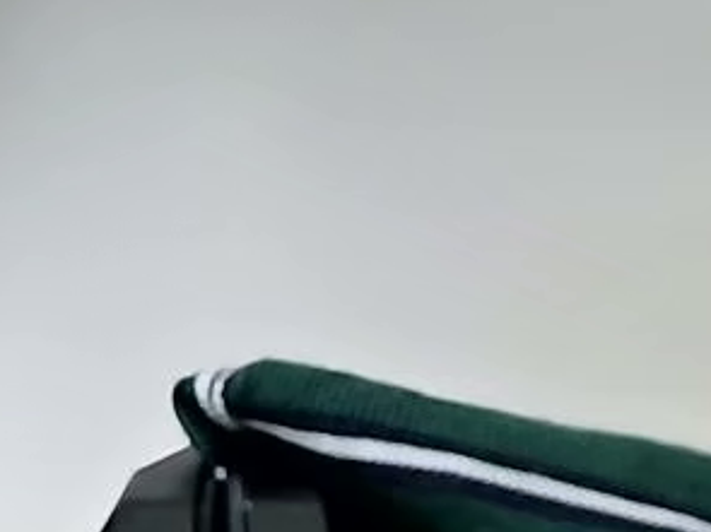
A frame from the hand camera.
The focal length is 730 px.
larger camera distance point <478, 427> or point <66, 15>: point <66, 15>
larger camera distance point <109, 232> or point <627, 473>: point <109, 232>
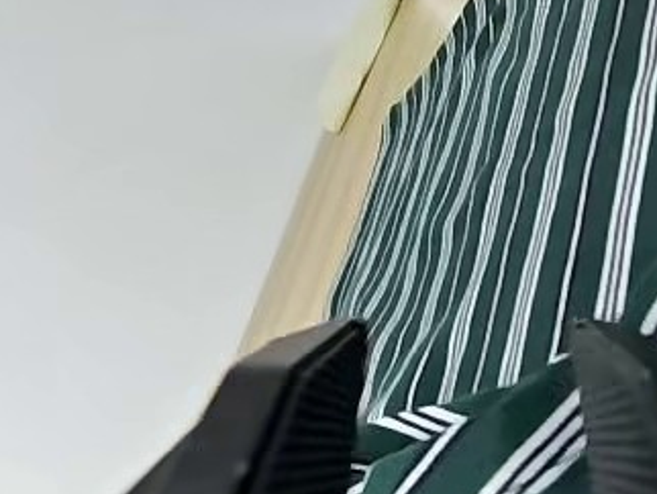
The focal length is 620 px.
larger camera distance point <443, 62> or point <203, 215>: point <203, 215>
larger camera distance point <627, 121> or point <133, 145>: point <133, 145>
